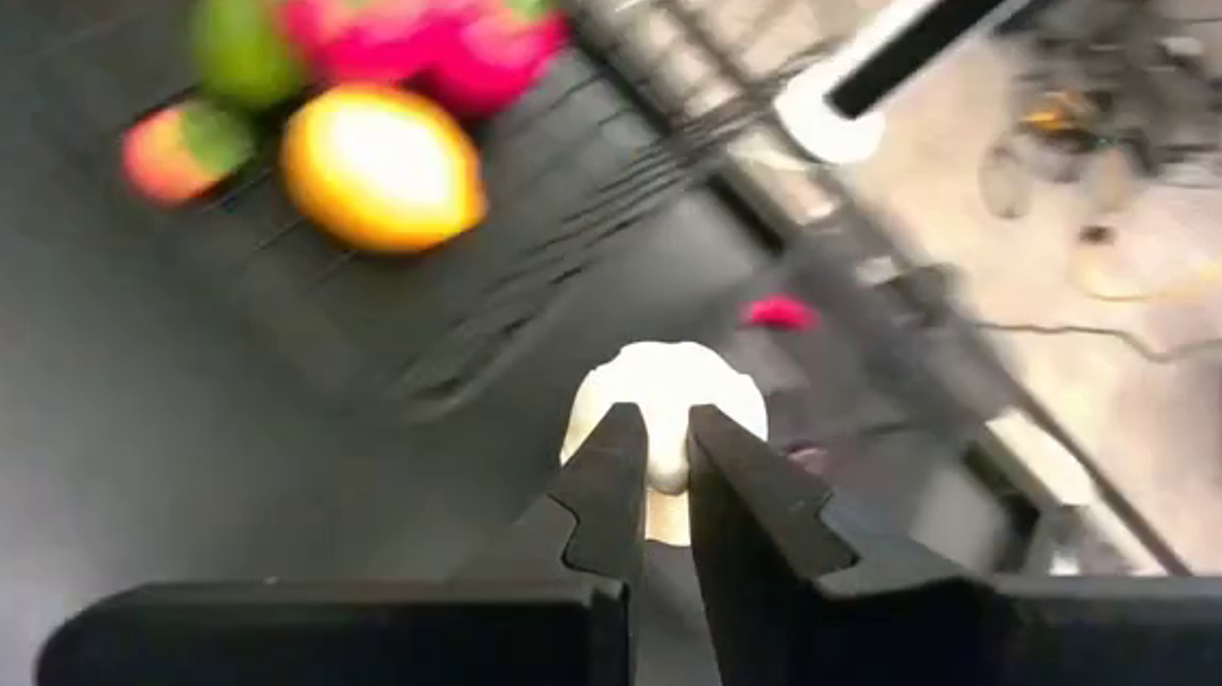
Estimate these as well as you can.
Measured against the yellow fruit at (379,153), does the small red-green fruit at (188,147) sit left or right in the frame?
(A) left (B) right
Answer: (A) left
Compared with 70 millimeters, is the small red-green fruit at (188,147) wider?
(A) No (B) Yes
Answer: (A) No
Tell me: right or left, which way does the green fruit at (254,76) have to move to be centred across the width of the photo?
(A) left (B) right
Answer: (B) right
